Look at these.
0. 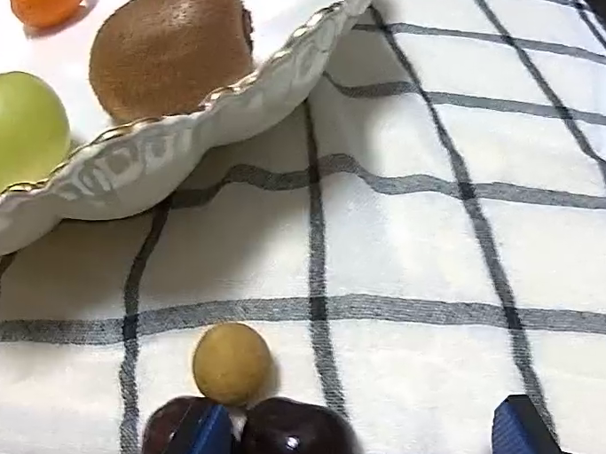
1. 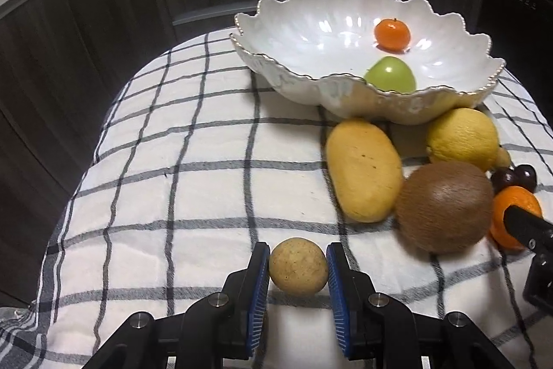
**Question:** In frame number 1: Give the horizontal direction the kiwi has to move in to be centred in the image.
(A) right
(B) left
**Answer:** (B)

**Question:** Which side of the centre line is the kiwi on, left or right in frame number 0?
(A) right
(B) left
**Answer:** (B)

